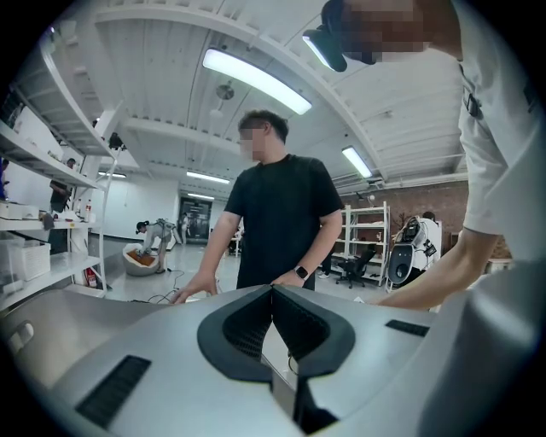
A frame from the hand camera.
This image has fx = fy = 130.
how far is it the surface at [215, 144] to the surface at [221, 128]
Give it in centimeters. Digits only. 32.6
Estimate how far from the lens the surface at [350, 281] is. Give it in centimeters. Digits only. 261.0
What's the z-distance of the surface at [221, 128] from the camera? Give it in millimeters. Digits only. 1973
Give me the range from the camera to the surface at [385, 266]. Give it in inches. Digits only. 100.3
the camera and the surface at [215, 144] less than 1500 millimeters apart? No
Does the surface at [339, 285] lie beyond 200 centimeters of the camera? Yes
